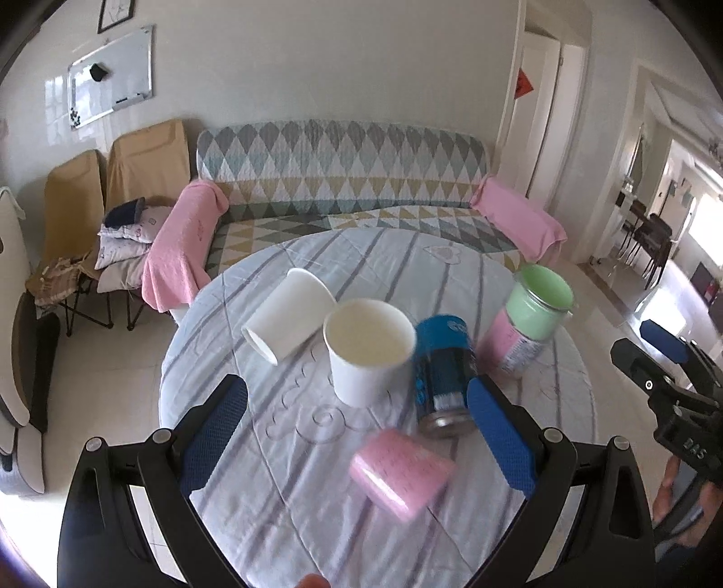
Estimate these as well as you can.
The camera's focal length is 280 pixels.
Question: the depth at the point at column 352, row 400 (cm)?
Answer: 24.4 centimetres

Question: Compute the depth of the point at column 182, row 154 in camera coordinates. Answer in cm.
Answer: 100.9 centimetres

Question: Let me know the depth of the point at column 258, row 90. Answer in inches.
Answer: 39.5 inches

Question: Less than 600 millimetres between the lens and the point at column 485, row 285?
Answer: yes

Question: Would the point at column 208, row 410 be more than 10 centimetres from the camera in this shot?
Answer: no

